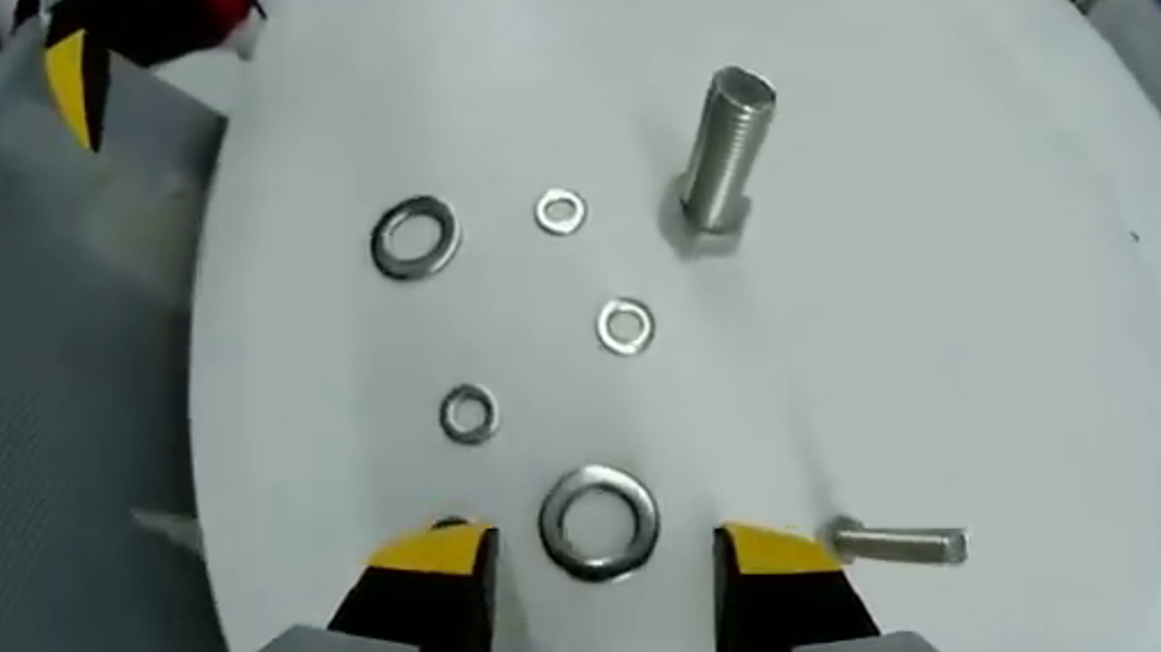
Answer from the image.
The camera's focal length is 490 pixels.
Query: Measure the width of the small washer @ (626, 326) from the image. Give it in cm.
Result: Just about 1.9 centimetres.
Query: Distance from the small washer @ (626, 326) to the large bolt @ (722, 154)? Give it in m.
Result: Looks like 0.063 metres.
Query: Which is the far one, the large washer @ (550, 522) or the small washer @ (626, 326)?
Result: The small washer, it's more distant.
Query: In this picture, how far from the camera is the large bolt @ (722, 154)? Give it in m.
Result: Approximately 0.127 metres.
